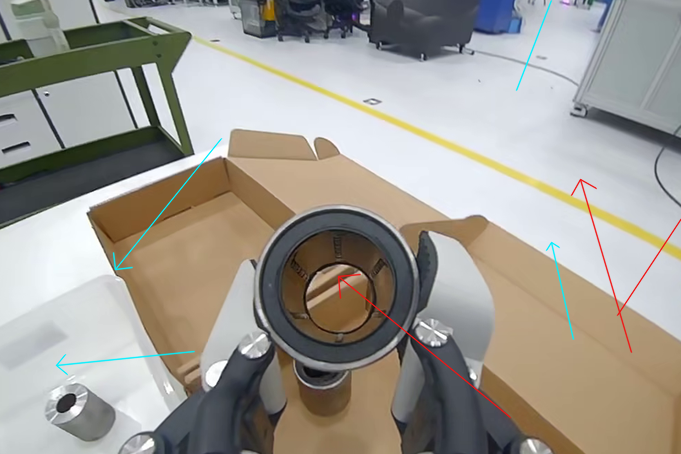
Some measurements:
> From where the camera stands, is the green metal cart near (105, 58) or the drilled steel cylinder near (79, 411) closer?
The drilled steel cylinder
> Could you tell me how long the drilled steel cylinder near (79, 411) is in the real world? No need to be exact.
Around 6 centimetres
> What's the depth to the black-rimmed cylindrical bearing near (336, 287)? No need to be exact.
Around 36 centimetres
